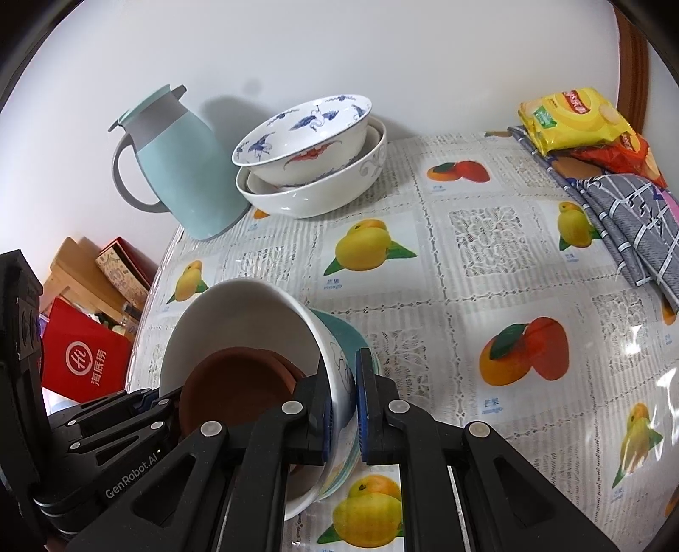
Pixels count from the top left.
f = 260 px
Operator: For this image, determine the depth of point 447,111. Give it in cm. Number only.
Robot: 32.3
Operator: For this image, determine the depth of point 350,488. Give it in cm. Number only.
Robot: 15.0
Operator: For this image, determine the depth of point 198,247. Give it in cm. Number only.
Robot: 35.2
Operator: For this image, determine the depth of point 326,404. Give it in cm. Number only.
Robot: 8.2
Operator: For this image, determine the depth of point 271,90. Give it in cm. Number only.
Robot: 29.7
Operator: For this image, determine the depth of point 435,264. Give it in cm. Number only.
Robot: 22.7
